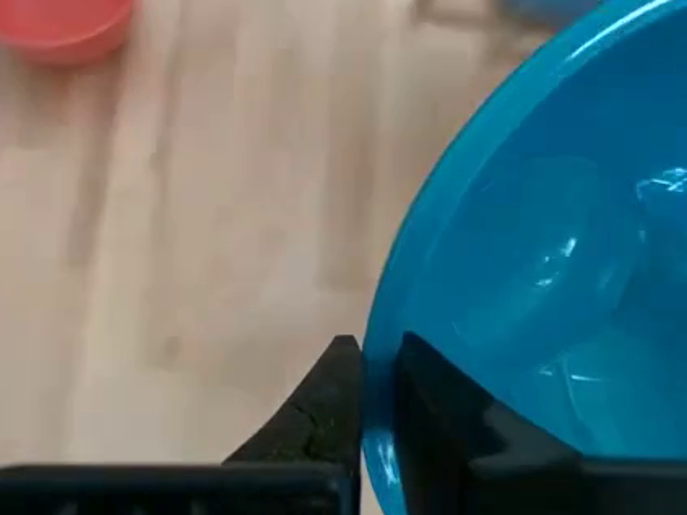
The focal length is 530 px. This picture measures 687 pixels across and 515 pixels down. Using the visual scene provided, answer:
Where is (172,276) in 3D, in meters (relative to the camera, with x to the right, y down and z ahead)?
(-0.145, 0.016, 0.434)

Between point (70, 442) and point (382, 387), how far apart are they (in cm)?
39.2

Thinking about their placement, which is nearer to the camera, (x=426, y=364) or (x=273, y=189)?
(x=426, y=364)

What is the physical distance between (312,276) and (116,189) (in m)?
0.18

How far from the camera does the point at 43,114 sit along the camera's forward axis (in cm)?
44.0

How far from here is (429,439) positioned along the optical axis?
0.07 metres

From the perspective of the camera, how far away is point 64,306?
0.41 m

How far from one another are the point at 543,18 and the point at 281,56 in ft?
0.80

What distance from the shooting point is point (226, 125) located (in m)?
0.47

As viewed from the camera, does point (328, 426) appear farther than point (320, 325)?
No

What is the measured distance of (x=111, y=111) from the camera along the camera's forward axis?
45.3 cm

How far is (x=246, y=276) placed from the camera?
0.45m

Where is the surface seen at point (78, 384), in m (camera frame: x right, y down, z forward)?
(-0.211, 0.101, 0.402)

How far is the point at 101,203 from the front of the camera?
43.5cm

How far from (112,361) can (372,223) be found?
25.1 centimetres

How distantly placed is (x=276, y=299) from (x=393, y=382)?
36.5 cm

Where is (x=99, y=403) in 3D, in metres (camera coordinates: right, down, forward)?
(-0.194, 0.116, 0.402)

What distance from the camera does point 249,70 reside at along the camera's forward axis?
1.596 feet

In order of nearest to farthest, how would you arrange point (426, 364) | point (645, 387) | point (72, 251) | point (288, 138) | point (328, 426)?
1. point (328, 426)
2. point (426, 364)
3. point (645, 387)
4. point (72, 251)
5. point (288, 138)

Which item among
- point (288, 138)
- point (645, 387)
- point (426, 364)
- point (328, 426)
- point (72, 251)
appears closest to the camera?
point (328, 426)

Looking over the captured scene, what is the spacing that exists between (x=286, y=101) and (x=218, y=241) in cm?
14.7

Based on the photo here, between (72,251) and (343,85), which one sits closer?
(72,251)

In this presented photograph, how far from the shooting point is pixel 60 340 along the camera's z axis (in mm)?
406
